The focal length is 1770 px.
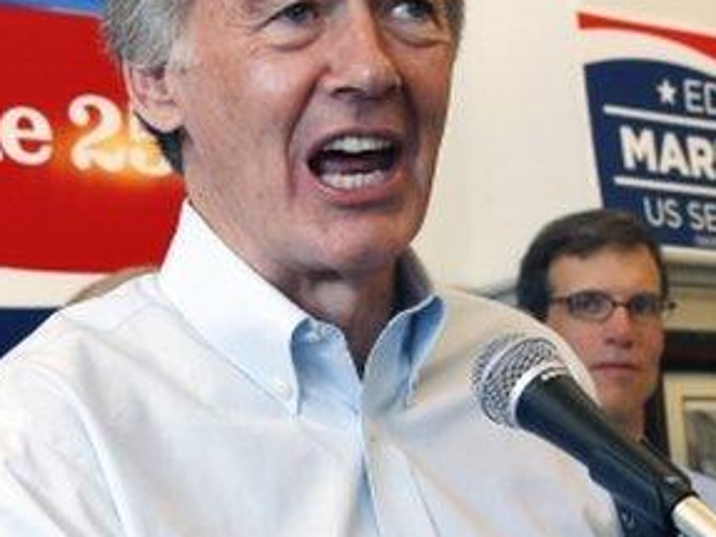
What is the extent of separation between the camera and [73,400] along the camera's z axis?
1.23 meters

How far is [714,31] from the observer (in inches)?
133

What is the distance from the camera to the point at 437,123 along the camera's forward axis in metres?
1.44

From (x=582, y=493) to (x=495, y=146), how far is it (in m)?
1.96

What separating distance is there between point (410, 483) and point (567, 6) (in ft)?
6.98

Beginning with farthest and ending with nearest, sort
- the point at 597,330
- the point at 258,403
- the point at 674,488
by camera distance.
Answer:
the point at 597,330 → the point at 258,403 → the point at 674,488

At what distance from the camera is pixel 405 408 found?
143 centimetres

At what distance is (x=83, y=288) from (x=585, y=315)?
77 cm

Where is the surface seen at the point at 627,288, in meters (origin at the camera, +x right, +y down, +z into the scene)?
(0.42, 0.03, 2.74)

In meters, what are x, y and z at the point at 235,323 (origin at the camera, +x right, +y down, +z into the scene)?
(-0.09, 0.04, 1.36)

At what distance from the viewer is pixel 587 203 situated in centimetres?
325

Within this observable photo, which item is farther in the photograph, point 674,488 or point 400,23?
point 400,23

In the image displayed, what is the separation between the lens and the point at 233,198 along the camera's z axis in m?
1.44

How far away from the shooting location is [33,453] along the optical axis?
1182 mm

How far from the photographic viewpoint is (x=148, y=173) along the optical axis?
284cm

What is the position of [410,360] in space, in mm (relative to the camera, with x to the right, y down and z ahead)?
(43, 76, 1456)

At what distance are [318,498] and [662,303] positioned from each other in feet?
5.23

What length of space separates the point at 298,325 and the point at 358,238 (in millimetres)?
83

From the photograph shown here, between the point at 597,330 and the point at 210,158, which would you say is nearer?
the point at 210,158

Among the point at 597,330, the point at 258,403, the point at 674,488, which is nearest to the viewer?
the point at 674,488

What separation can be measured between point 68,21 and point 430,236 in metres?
0.90

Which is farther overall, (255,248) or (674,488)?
(255,248)

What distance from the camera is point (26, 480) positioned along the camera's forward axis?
3.81ft
